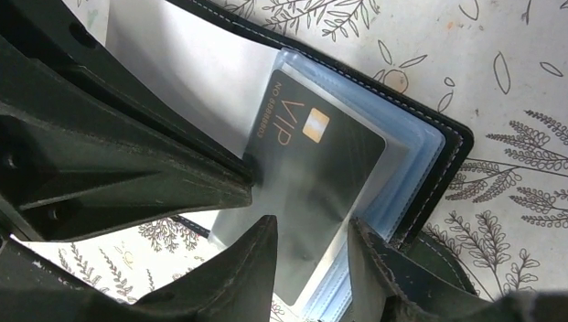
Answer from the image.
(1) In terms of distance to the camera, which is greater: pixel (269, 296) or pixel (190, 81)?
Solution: pixel (190, 81)
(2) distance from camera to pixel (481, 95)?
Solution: 12.6 cm
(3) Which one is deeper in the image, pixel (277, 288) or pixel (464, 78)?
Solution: pixel (277, 288)
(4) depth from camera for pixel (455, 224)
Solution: 13.8 cm
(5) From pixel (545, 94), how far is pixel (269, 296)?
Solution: 10.7 cm
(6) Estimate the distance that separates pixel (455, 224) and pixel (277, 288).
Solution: 8.2 cm
